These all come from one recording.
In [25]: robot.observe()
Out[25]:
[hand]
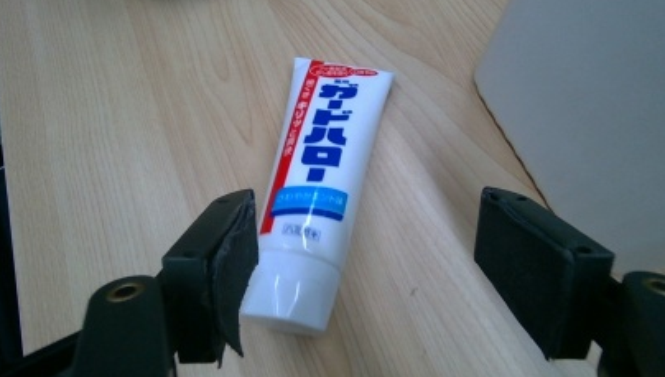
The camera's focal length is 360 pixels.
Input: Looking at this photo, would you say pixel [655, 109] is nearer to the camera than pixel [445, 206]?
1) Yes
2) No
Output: 1)
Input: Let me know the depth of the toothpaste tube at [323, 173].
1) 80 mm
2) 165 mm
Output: 2)
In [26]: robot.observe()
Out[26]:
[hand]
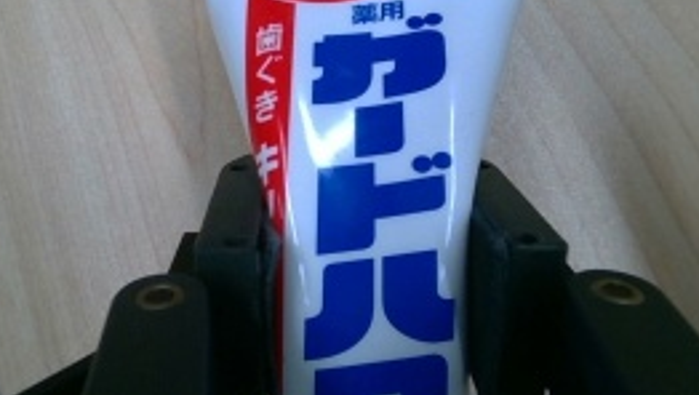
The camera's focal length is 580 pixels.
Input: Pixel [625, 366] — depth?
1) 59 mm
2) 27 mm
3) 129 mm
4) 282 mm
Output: 1)
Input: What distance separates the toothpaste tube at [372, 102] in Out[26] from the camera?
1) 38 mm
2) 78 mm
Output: 2)
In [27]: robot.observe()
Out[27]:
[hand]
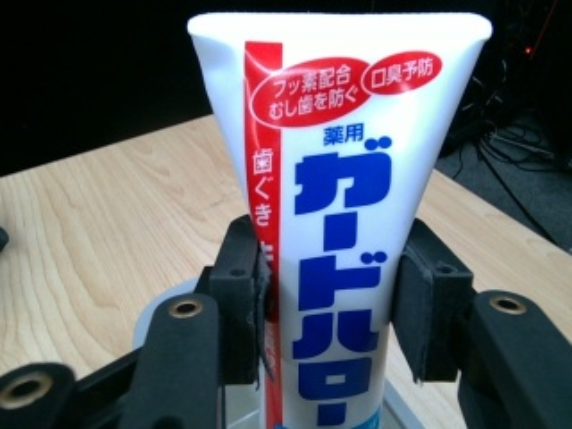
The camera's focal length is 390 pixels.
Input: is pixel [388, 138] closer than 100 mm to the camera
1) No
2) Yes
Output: 2)
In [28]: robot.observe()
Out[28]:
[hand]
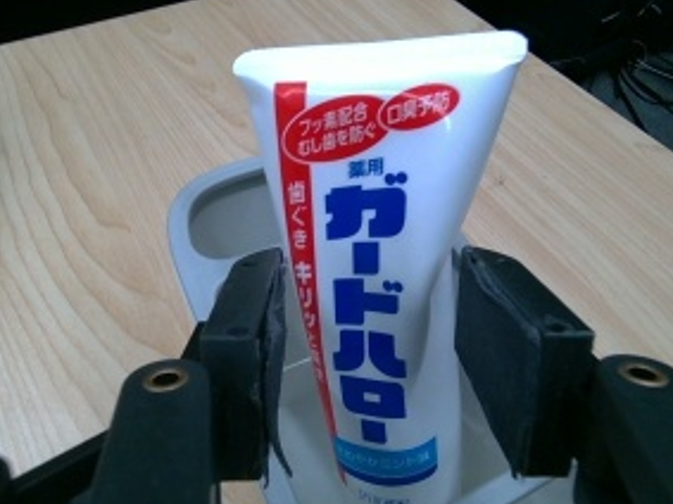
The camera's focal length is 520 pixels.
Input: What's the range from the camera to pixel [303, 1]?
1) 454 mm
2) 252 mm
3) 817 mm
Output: 1)
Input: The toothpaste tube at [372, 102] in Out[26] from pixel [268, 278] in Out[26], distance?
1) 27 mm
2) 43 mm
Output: 1)
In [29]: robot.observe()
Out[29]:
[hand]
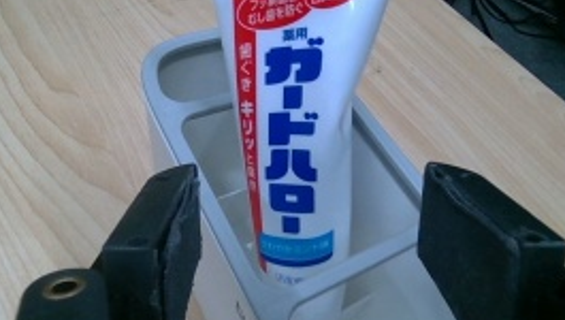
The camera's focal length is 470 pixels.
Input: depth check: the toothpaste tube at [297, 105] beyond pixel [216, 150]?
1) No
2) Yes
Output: 1)
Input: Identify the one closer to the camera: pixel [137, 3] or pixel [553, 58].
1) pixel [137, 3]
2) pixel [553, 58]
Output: 1)
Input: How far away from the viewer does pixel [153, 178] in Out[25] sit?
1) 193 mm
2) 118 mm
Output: 1)
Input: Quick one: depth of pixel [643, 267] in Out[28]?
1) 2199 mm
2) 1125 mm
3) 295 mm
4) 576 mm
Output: 3)
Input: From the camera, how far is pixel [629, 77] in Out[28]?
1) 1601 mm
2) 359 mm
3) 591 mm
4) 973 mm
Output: 1)
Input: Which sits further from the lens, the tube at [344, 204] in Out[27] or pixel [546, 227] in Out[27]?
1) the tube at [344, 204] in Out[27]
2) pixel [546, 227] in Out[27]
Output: 2)
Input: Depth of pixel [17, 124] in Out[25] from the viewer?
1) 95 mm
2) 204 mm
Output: 2)
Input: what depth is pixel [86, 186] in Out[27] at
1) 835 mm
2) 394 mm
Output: 2)
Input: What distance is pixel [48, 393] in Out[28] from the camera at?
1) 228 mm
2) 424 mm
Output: 1)
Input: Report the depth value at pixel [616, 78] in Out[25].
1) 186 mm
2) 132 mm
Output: 2)
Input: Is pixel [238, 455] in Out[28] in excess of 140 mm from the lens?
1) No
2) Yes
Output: 1)
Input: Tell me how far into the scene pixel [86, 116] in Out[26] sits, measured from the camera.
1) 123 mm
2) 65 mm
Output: 1)
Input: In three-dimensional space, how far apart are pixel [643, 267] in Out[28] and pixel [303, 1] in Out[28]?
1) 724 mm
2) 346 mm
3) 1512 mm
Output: 2)
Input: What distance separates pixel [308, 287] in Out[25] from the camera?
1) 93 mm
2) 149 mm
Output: 2)
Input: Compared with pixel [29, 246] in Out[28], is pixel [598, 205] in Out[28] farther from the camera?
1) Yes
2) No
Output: 1)
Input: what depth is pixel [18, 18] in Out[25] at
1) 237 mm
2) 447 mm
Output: 1)
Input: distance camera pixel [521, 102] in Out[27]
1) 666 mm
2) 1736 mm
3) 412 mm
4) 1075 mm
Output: 2)
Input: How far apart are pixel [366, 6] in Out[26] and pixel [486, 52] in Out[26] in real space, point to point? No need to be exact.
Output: 17 mm
